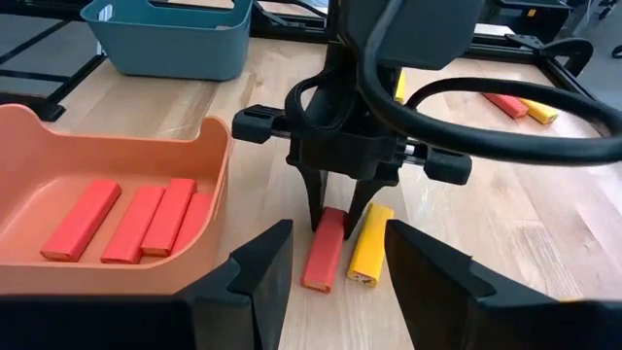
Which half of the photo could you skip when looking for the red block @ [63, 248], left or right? right
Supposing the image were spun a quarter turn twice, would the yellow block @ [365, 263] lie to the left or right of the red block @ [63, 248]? left
